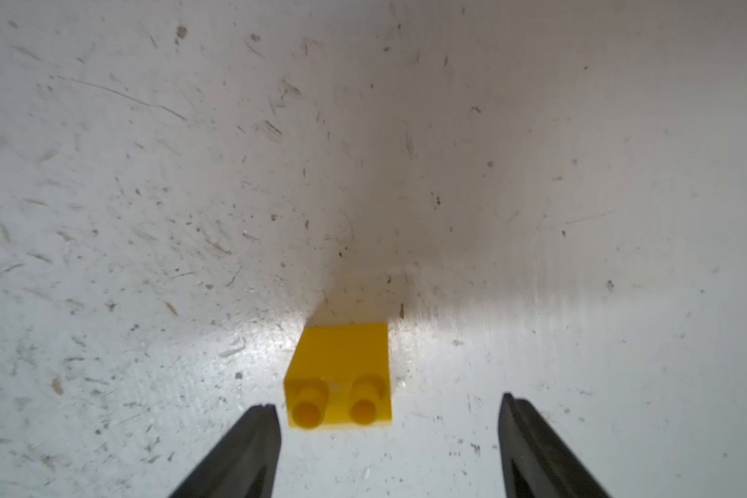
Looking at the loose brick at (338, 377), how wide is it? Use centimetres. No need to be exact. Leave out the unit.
3
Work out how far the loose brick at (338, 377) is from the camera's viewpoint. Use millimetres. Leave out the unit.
108
